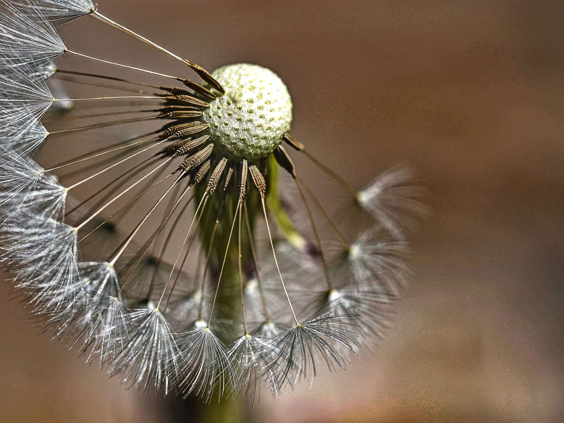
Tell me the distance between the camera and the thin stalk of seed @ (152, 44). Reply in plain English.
The thin stalk of seed @ (152, 44) appears at a camera distance of 6 centimetres.
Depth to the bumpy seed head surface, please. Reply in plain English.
In this image, the depth of the bumpy seed head surface is roughly 6 centimetres.
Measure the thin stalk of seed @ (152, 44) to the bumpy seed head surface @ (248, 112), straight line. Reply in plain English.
Taking depth into account, the thin stalk of seed @ (152, 44) and the bumpy seed head surface @ (248, 112) are 1 centimetre apart.
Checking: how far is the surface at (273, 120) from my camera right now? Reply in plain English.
From where the picture was taken, the surface at (273, 120) is about 6 centimetres away.
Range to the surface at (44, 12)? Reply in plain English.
The distance between the lens and the surface at (44, 12) is 6 centimetres.
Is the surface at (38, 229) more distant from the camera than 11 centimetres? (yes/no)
No
